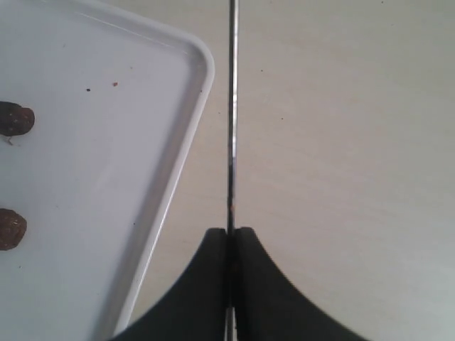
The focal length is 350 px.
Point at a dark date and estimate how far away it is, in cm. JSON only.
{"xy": [13, 225], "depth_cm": 21.8}
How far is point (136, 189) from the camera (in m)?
0.250
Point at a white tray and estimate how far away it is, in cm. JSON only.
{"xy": [90, 177], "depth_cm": 24.8}
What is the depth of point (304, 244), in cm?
25.8
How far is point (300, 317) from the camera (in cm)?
6.8
